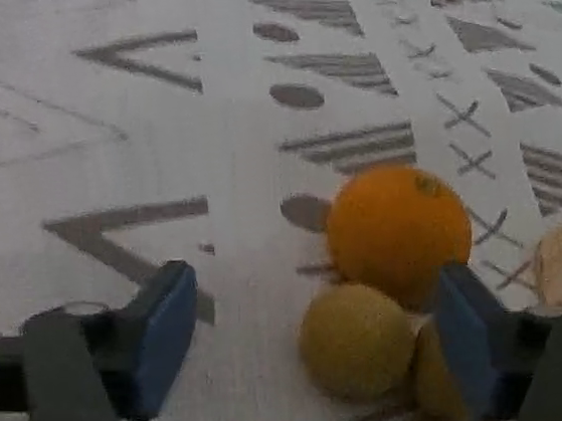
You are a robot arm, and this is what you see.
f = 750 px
vertically in the picture, does the orange fruit @ [396, 225] go down or up to reach the small orange-brown fruit @ [357, 343]?
Answer: down
Would the small orange-brown fruit @ [357, 343] turn out narrow enough for fingers spreading to 6 cm?
Answer: yes
If we moved the orange fruit @ [396, 225] instead of the camera, which way sideways would it need to go to be horizontally centred in the photo?
Answer: left
